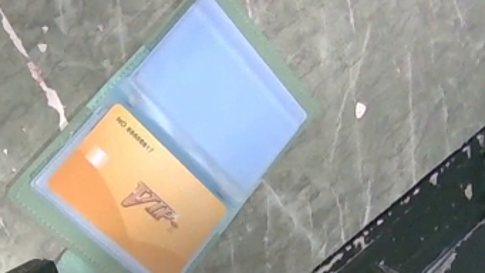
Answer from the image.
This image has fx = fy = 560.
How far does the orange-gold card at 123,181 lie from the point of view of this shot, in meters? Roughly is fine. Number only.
0.28
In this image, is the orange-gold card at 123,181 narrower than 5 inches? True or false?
true
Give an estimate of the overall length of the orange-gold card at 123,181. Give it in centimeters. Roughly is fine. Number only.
9
